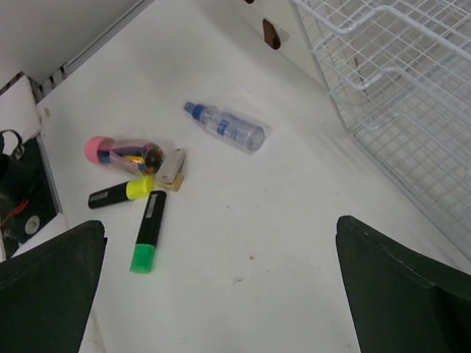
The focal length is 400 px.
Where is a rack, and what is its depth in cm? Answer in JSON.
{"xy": [435, 40], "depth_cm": 21.1}
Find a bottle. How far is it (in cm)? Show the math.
Location: (226, 125)
Edge pixels: (217, 137), (229, 112)
Size in pixels = √((229 − 217)² + (137 − 112)²) = 28 px
Physical size ≈ 3.5 cm
Distance from the camera = focal length × physical size / size in pixels = 400 × 3.5 / 28 = 50.0 cm
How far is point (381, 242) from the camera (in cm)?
11.2
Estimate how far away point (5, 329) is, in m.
0.085
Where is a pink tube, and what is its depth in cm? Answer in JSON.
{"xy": [122, 152], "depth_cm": 53.0}
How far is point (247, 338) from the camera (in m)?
0.395
